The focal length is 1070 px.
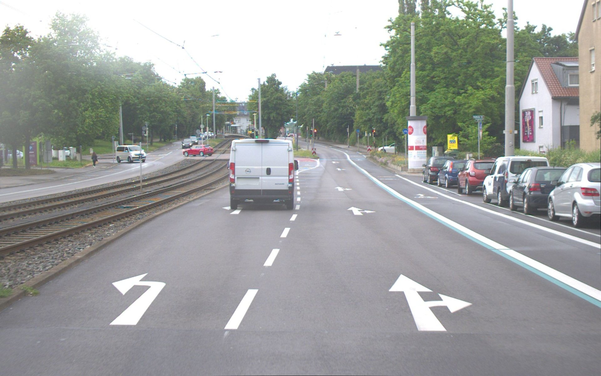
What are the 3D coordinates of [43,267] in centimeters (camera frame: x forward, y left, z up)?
(1493, 355, -114)

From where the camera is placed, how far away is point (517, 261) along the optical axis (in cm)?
1695

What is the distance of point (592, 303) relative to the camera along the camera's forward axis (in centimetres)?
1198

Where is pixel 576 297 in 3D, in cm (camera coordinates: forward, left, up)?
(1273, -330, -133)

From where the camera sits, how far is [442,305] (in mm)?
11746

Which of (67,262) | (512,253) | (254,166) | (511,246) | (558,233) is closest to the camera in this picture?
(67,262)

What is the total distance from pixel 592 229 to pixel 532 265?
914 centimetres

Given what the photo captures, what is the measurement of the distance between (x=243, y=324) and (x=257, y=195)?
22.5 m

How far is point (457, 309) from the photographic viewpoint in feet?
37.5

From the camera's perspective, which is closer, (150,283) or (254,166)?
(150,283)

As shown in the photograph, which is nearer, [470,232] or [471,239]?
[471,239]

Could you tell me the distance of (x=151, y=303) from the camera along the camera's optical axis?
11.7 meters

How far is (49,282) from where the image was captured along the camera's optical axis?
1314cm

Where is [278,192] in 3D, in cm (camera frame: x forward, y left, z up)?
(3275, 62, -26)

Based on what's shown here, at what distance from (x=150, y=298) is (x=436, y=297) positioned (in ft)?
10.7

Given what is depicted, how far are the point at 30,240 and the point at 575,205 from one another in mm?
13695

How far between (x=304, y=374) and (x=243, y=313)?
9.84 feet

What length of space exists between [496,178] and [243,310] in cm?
2987

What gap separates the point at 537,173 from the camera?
31.7m

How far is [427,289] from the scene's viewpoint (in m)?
13.2

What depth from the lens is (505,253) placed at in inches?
727

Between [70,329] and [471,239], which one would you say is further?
[471,239]

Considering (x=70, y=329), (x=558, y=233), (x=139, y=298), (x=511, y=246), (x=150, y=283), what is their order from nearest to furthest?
(x=70, y=329)
(x=139, y=298)
(x=150, y=283)
(x=511, y=246)
(x=558, y=233)
